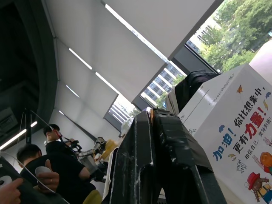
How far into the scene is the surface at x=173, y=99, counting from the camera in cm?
107.5 cm.
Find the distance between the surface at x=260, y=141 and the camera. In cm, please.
18.5 cm.
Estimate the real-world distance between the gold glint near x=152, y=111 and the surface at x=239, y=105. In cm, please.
15.8 cm.
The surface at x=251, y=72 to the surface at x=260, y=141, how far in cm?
8.7 cm.
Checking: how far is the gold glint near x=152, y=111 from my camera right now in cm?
9.1 cm.
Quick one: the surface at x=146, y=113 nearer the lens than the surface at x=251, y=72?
Yes.
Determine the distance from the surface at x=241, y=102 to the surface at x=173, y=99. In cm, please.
88.5 cm.
